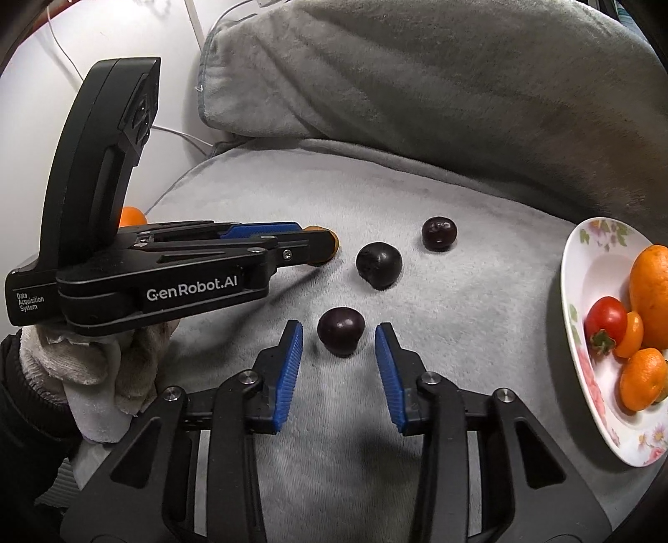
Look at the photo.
### Depth to the dark plum located at x=340, y=330, please. Answer in cm.
Approx. 12.3 cm.

### What's the camera depth reading for the spot at pixel x=524, y=392 in cm?
Approx. 9.5 cm.

### In this photo, does the spot at pixel x=277, y=195 lie less than 10 cm from the point the shot was taken from?
No.

### Tell me how far into the scene the spot at pixel x=403, y=244 sits, measured from the camera. Answer in cm.
Approx. 17.3 cm.

### How far does the camera sit from the spot at pixel x=289, y=283 in cm?
Approx. 17.0 cm.

### Let me know the depth of the spot at pixel x=192, y=306. Answer in cm.
Approx. 7.6 cm.

